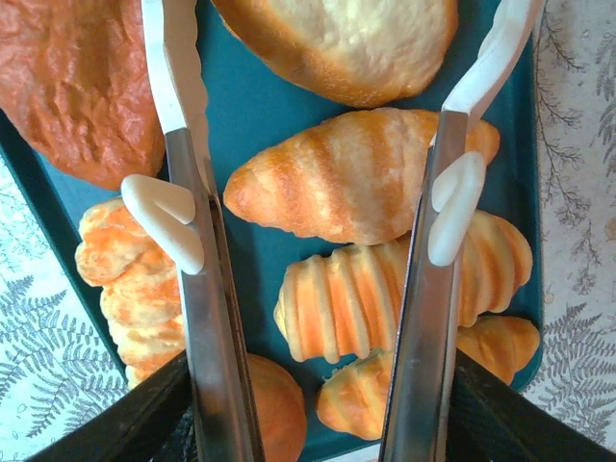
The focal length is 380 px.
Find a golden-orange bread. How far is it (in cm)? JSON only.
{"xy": [341, 183], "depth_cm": 16.8}
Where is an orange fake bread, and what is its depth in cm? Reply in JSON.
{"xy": [337, 310], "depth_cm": 19.3}
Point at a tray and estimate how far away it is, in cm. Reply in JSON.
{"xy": [255, 110], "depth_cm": 19.3}
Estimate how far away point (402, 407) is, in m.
0.070
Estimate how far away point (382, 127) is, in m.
0.167
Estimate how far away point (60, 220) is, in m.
0.197
